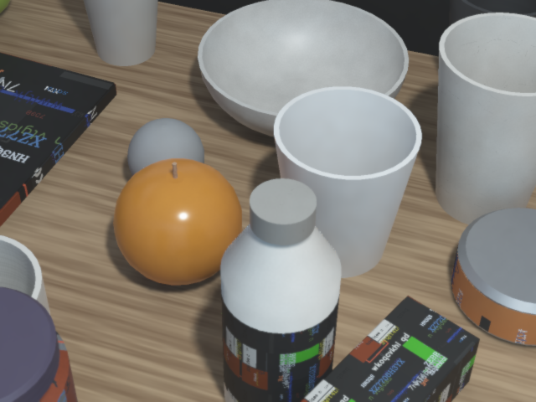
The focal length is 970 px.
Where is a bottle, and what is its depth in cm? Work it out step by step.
Position in the image: (279, 298)
Edges: (221, 290), (339, 290)
Apparent size = 339 − 221 = 118 px
Physical size ≈ 5.5 cm
Distance = focal length × physical size ÷ apparent size = 970 × 5.5 ÷ 118 = 45.2 cm
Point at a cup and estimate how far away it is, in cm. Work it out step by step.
Position in the image: (349, 148)
Edges: (277, 156), (401, 199)
Apparent size = √((401 − 277)² + (199 − 156)²) = 131 px
Physical size ≈ 7.5 cm
Distance = focal length × physical size ÷ apparent size = 970 × 7.5 ÷ 131 = 55.5 cm
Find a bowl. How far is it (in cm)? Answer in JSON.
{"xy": [296, 56], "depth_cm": 74.3}
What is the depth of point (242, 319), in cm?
45.3
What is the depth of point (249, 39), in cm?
73.4
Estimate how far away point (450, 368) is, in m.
0.493
